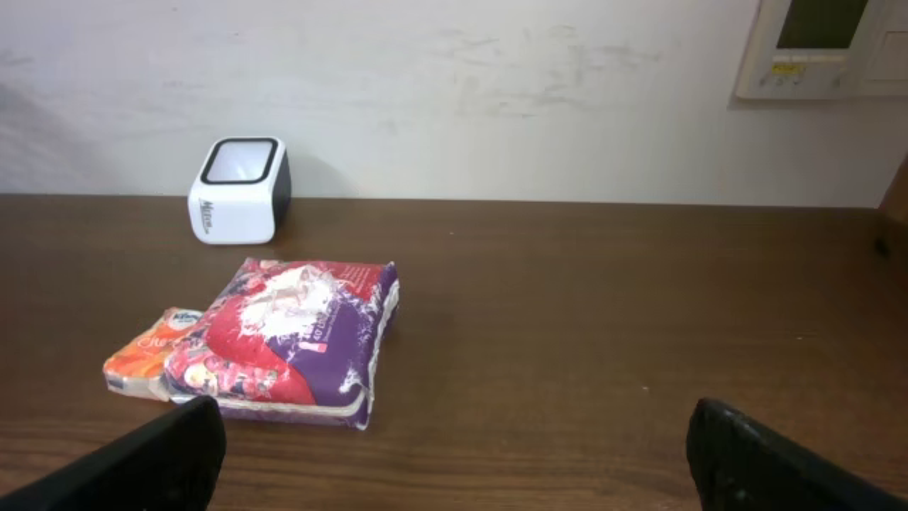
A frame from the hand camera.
Estimate the camera's range to the orange packet.
a: 30.9 cm b: 65.0 cm
a: 30.9 cm

Distance of the orange packet at x=134, y=368 relative to the red-and-purple pack at x=275, y=354?
a: 20.9 cm b: 37.1 cm c: 11.7 cm
c: 11.7 cm

Would a 4.9 cm slot accommodate the red-and-purple pack widthwise?
a: Yes b: No
b: No

